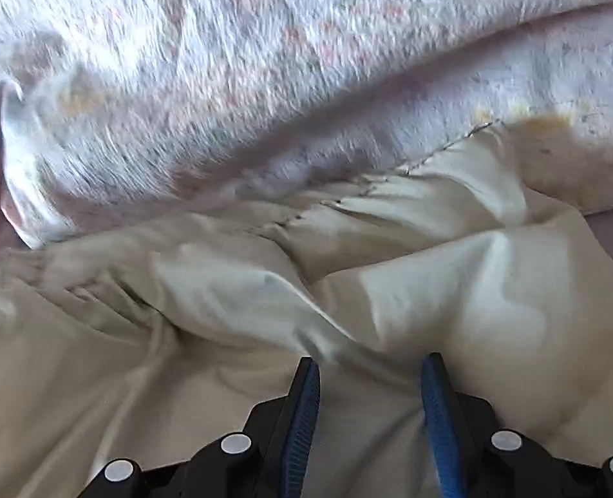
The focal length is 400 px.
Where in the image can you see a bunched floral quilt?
(308,11)

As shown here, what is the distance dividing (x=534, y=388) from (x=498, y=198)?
6.8 centimetres

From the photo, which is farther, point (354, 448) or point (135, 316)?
point (135, 316)

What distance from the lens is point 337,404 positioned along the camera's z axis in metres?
0.117

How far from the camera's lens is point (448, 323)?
11.2 centimetres

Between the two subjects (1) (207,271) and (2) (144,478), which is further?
(1) (207,271)

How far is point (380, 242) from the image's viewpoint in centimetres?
13.9

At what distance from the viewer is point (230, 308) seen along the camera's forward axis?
13.4 centimetres

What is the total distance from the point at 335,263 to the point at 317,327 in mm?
28

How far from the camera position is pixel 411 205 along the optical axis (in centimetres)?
13.8

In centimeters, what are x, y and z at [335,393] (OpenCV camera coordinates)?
(0.8, 4.5, 11.9)

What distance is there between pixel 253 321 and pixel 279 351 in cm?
1.4

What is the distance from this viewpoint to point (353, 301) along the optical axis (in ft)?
0.389

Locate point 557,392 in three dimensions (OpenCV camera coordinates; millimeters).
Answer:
(67, 39, 87)

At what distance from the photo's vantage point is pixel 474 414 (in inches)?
3.19

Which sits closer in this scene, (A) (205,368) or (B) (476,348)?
(B) (476,348)

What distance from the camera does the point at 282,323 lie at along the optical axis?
12.7 centimetres
